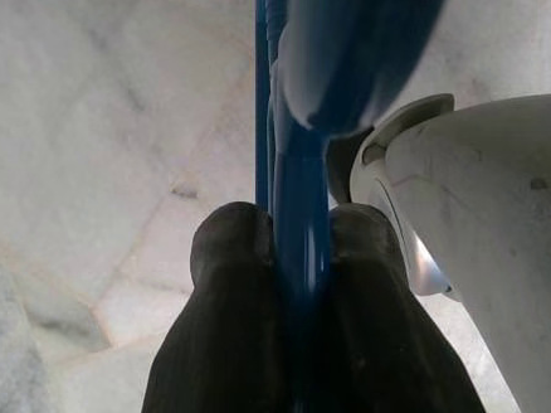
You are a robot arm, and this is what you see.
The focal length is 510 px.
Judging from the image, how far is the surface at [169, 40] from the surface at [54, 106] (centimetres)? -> The surface at [54, 106] lies at a distance from the surface at [169, 40] of about 16.4 centimetres.
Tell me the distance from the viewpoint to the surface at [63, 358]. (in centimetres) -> The surface at [63, 358] appears at a camera distance of 67.8 centimetres.
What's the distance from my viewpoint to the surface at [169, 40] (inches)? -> The distance between the lens and the surface at [169, 40] is 23.3 inches.
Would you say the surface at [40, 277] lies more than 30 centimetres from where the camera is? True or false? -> true
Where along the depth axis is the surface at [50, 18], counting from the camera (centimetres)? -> From the viewpoint of this photo, the surface at [50, 18] is 59.7 centimetres away.
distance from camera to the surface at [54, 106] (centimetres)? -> Measured from the camera, the surface at [54, 106] is 61.6 centimetres away.
